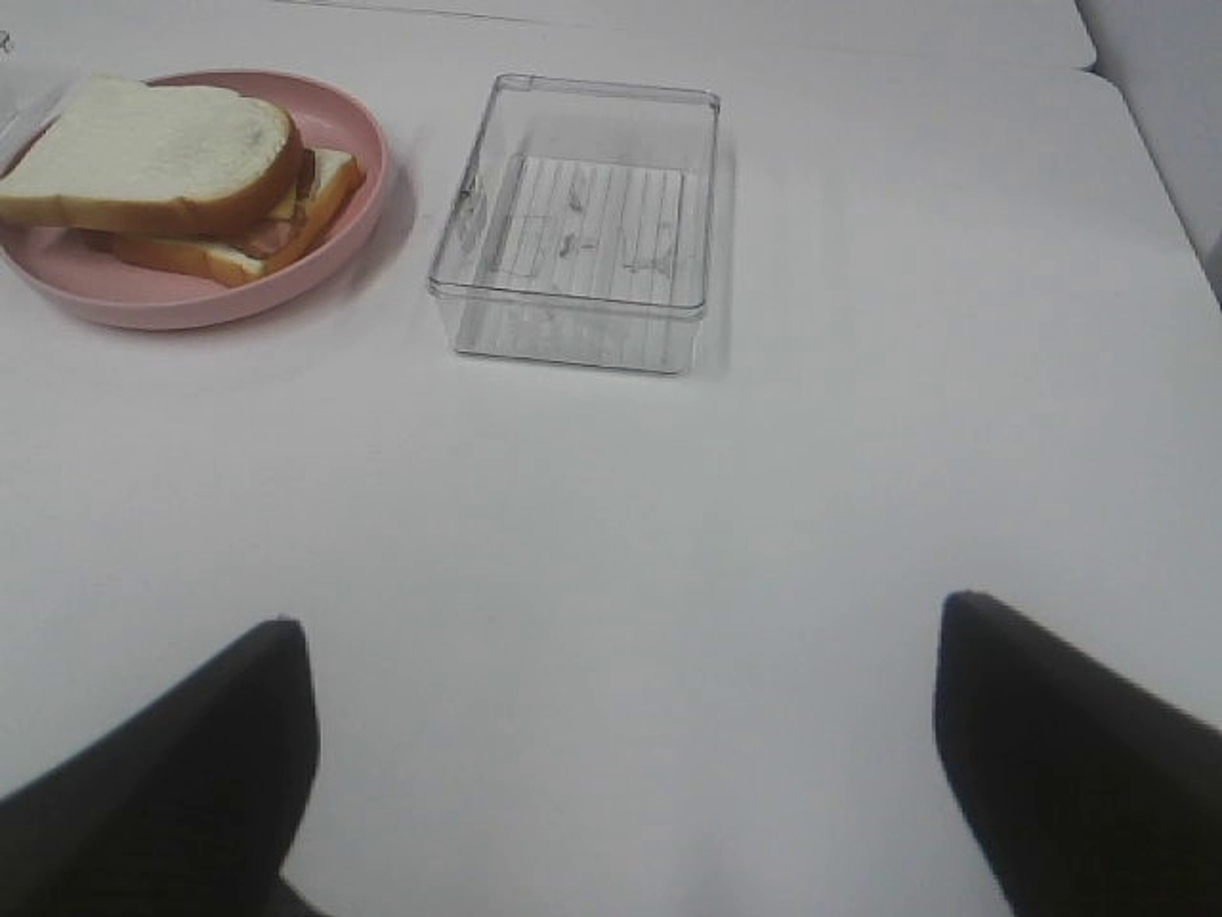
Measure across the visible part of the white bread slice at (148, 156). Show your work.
Physical size ≈ 13.4 cm
Endpoints: (32, 148), (296, 168)
Size in the image = sqrt((296 - 32)^2 + (168 - 148)^2) = 265 px
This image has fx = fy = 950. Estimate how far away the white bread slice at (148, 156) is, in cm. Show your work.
Depth = focal length * physical size / size in the image = 950 * 13.4 / 265 = 48.0 cm
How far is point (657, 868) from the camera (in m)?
0.333
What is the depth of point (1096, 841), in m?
0.087
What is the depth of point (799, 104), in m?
0.641
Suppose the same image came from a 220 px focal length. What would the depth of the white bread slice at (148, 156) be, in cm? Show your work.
Depth = focal length * physical size / size in the image = 220 * 13.4 / 265 = 11.1 cm
